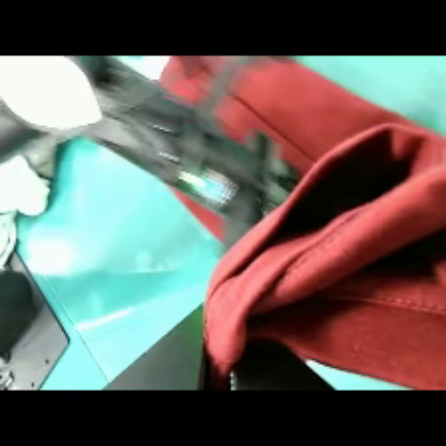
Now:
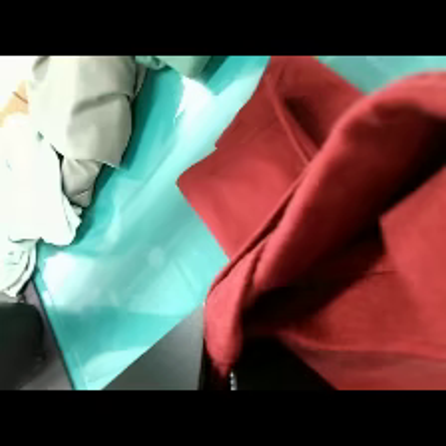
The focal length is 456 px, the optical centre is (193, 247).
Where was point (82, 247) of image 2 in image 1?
[54, 214]
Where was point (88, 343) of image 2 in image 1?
[70, 290]
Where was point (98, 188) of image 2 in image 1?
[60, 161]
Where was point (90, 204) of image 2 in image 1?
[55, 174]
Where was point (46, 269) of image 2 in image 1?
[27, 241]
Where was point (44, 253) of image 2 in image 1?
[23, 227]
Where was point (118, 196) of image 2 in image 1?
[77, 163]
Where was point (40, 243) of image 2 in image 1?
[18, 220]
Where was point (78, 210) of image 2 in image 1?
[46, 181]
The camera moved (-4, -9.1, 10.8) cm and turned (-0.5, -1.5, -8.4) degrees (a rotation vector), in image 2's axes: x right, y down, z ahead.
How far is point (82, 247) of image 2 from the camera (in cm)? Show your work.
In image 1: (54, 214)
Lens distortion: small
With the camera's turn undone = (54, 214) rotated by (0.5, 1.5, 8.4) degrees = (73, 191)
Parallax in y = 191 − 247 = -56 px
Pixels from centre = 191 − 247 = -56 px
Depth = (focal length × move down − pixels from centre × move ahead) ÷ parallax = (456 × (-9.1) − (-56) × 10.8) ÷ (-56) = (-4149.6 − (-604.8)) ÷ (-56) = -3544.8 ÷ (-56) = 63.3 cm
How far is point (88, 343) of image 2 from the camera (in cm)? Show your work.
In image 1: (70, 290)
Lens distortion: small
With the camera's turn undone = (70, 290) rotated by (0.5, 1.5, 8.4) degrees = (78, 268)
Parallax in y = 268 − 343 = -75 px
Pixels from centre = 268 − 247 = 21 px
Depth = (focal length × move down − pixels from centre × move ahead) ÷ parallax = (456 × (-9.1) − 21 × 10.8) ÷ (-75) = (-4149.6 − 226.8) ÷ (-75) = -4376.4 ÷ (-75) = 58.4 cm
